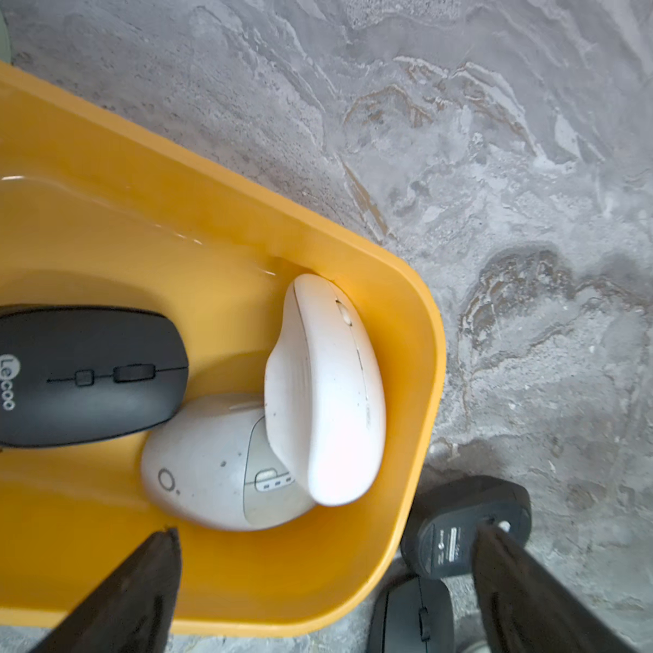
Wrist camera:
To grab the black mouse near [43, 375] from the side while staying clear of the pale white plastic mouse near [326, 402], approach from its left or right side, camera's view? left
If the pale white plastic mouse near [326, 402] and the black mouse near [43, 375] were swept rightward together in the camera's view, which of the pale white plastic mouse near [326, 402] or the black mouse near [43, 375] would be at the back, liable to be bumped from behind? the black mouse
